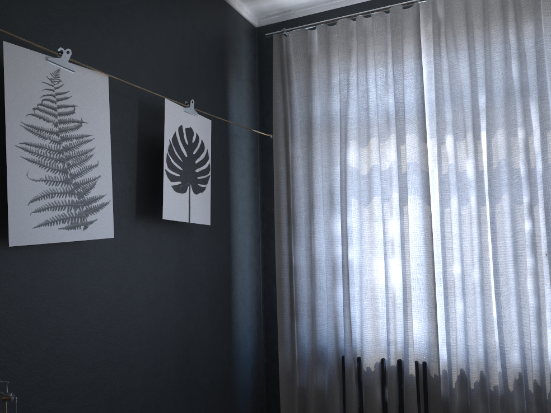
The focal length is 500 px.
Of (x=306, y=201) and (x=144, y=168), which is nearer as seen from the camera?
(x=144, y=168)

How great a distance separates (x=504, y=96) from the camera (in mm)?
2634

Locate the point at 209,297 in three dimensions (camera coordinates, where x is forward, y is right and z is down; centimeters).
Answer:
(276, -37, 51)

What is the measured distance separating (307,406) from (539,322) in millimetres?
1372

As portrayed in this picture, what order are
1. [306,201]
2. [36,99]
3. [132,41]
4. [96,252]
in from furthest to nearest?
[306,201] > [132,41] > [96,252] > [36,99]

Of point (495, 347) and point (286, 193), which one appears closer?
point (495, 347)

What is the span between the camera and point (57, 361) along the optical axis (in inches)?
71.3

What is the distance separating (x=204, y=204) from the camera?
101 inches

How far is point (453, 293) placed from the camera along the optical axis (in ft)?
8.64

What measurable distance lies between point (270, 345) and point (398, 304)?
0.93m

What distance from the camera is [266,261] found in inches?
132

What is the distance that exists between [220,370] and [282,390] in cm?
45

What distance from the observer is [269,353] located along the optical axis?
3.28 m

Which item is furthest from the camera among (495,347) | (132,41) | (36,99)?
(495,347)

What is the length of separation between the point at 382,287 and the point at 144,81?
171cm

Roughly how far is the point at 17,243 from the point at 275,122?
191 cm

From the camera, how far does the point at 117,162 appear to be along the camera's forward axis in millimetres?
2162

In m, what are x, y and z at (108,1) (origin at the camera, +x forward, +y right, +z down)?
(2.17, -0.73, -0.89)

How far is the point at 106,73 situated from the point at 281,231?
4.97 ft

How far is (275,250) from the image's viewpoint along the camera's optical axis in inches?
131

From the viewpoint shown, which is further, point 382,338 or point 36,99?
point 382,338

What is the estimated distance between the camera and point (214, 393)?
2.74 meters

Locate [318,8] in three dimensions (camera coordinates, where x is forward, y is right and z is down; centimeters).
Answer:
(330, 29, -131)
